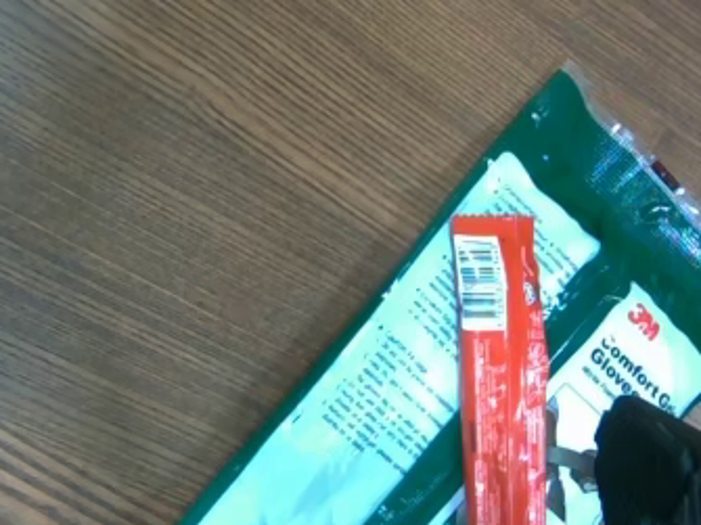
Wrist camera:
<question>A sideways reach starts at the package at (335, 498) and ends at the red packet at (503, 339). Which image direction is that, left or right?</question>
<answer>right</answer>
<question>If a cover slid in from the right edge of the image, would the red packet at (503, 339) be hidden before or after the package?</question>
<answer>before</answer>
